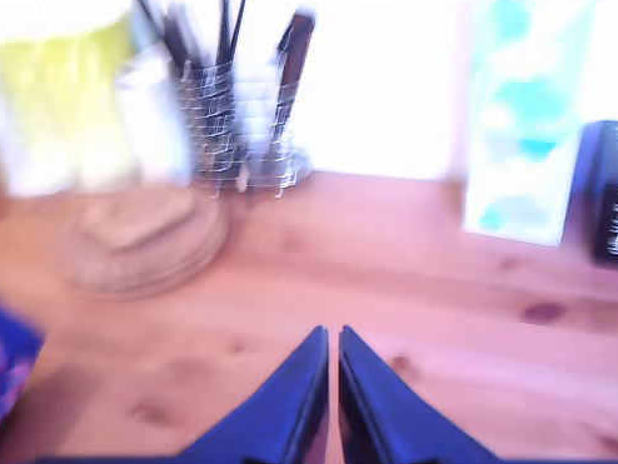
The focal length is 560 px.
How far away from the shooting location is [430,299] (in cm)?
54.1

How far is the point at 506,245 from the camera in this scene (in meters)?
0.595

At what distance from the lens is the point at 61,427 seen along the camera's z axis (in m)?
0.470

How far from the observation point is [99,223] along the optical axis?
630 mm

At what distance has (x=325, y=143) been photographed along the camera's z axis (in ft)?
2.473

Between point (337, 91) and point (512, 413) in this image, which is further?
point (337, 91)

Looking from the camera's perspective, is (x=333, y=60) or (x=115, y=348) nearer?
(x=115, y=348)

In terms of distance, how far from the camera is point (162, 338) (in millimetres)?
540

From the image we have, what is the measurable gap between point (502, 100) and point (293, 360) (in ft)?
1.551

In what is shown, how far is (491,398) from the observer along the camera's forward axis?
440 mm

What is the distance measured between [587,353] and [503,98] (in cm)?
23.6

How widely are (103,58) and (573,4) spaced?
0.536 meters

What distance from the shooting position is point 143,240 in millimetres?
606

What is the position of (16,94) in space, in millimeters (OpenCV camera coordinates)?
(-363, -171, 717)

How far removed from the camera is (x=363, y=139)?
0.729 meters

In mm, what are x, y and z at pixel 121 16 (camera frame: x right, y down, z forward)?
(-235, -271, 719)

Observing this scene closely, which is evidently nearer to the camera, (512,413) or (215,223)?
(512,413)

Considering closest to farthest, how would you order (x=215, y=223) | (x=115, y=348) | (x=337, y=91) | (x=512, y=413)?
(x=512, y=413) → (x=115, y=348) → (x=215, y=223) → (x=337, y=91)

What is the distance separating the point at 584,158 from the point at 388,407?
2.022 feet

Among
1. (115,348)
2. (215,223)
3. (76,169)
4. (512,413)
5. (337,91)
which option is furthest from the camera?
(76,169)

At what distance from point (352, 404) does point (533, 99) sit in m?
0.474

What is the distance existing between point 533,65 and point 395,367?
0.943ft

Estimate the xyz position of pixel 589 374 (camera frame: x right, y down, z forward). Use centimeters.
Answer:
(22.3, 11.3, 44.8)
